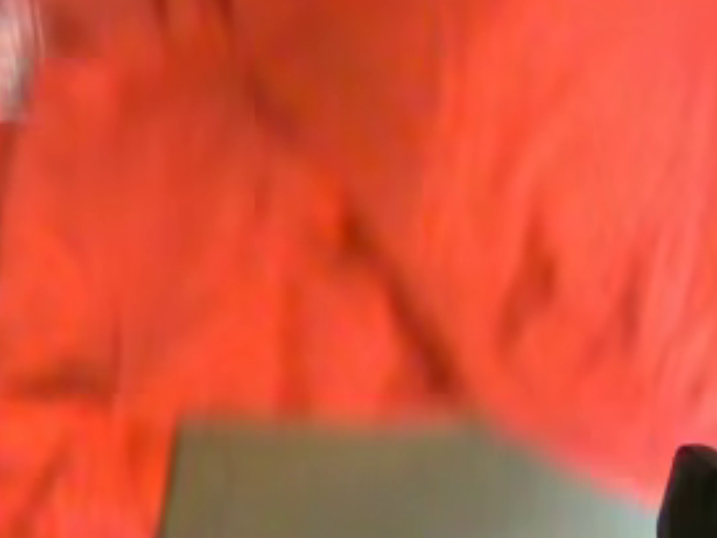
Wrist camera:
The range from the camera to pixel (114,98) is 0.464 metres.
The 3D distance between pixel (214,137) and pixel (382,510) comes to 0.227 metres.
From pixel (347,137) to pixel (334,295) it is 0.091 metres.
In this image, the depth of pixel (334,295) is roughly 0.483 metres.
